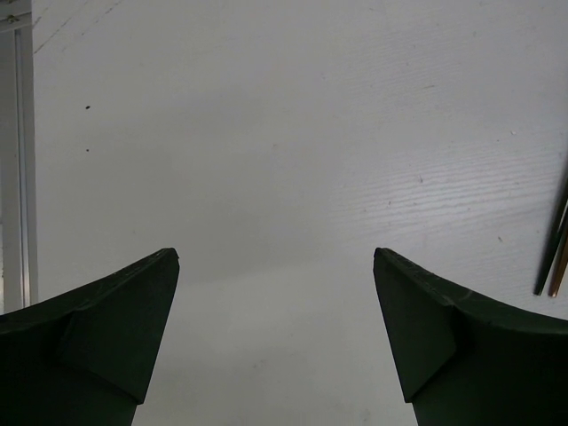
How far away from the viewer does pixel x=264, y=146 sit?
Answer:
12.8 inches or so.
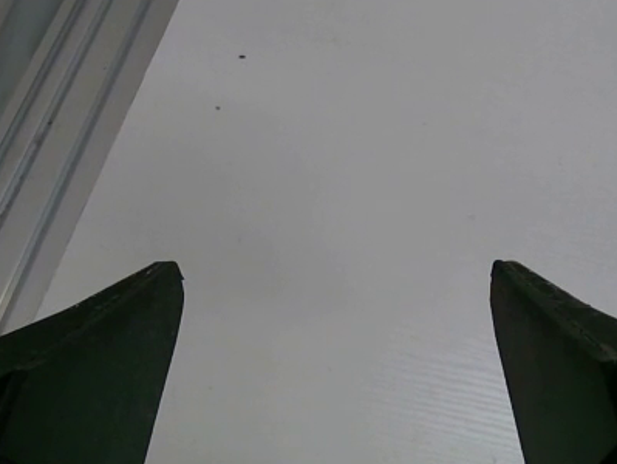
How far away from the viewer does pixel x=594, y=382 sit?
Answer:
3.2 inches or so.
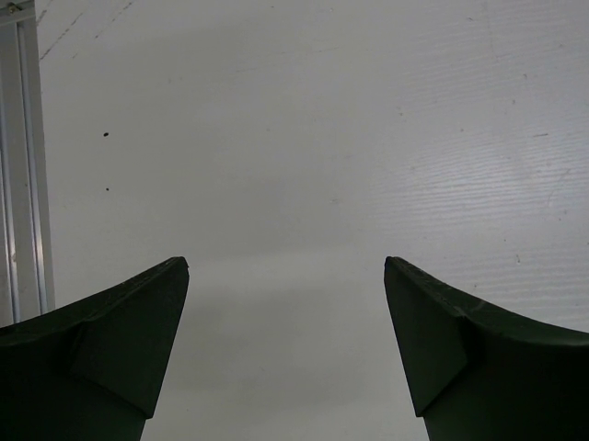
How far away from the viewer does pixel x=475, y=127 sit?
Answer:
10.1 inches or so.
